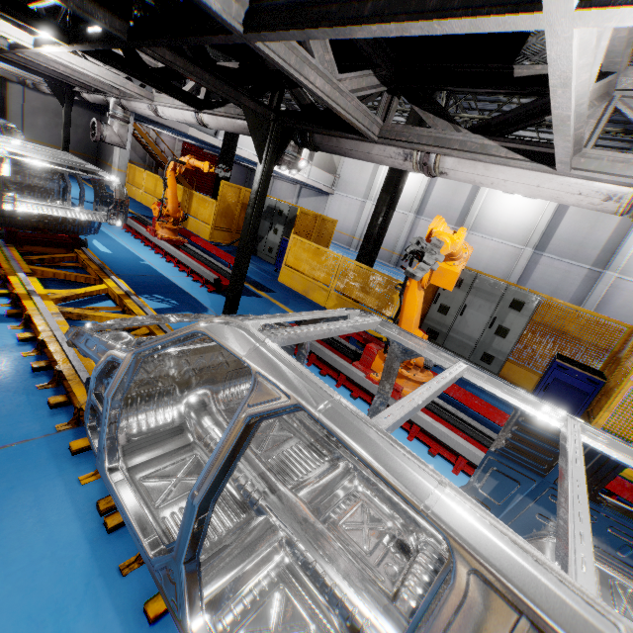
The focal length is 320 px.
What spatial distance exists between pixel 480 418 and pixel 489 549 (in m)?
5.47

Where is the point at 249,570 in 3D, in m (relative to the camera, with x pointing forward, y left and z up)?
(1.90, 0.40, -1.52)

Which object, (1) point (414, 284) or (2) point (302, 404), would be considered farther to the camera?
(1) point (414, 284)

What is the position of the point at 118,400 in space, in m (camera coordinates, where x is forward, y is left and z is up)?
(1.90, 1.19, -0.50)

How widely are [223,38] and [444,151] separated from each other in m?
2.28

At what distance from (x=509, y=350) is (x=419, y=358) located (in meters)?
4.39

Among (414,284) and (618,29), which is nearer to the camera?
(618,29)

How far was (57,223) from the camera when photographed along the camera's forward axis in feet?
19.9

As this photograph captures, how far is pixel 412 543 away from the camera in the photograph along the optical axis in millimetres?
2459

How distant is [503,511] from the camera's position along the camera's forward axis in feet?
7.22

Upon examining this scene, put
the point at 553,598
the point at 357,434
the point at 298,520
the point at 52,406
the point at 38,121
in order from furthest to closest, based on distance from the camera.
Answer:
1. the point at 38,121
2. the point at 52,406
3. the point at 298,520
4. the point at 357,434
5. the point at 553,598

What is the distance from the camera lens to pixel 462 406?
577 cm

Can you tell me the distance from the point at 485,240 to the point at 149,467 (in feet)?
75.3

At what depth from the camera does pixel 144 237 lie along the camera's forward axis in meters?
8.95

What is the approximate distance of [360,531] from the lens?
2.43 m

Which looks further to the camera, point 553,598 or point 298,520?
point 298,520

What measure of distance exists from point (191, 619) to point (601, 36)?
339 centimetres

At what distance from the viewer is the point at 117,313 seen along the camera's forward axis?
4.96 meters

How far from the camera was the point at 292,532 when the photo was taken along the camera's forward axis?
83.8 inches

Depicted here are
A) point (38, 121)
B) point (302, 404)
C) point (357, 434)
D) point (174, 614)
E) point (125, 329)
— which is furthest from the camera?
point (38, 121)

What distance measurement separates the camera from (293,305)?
26.6 ft

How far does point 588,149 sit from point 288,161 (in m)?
3.76

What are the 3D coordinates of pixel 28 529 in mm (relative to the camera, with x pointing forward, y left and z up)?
(2062, 1879, -1389)
